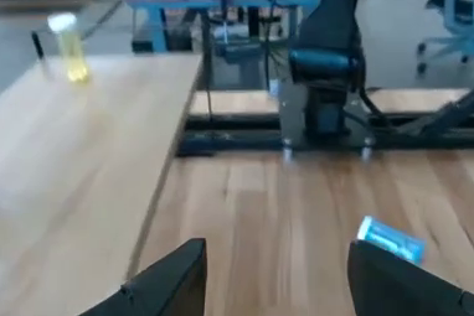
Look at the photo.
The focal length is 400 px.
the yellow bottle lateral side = left
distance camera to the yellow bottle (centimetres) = 39.1
